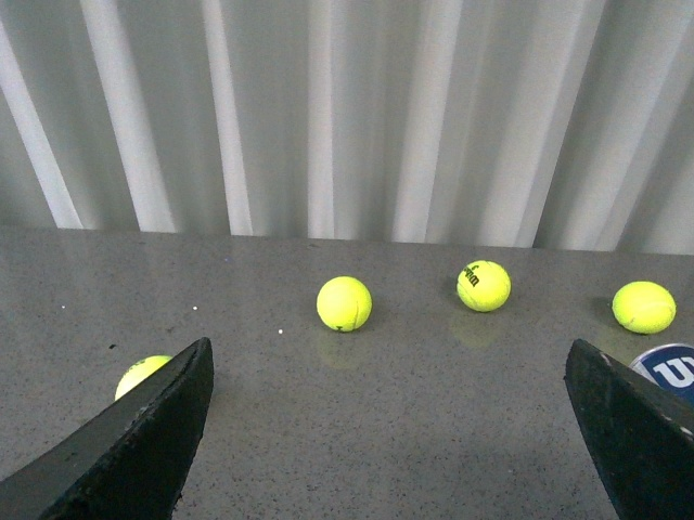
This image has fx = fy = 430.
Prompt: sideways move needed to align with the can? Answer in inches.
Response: Right: 9.6 inches

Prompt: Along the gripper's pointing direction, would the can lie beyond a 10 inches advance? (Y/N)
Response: N

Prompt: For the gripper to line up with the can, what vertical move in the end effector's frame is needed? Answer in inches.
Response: Down: 6.6 inches

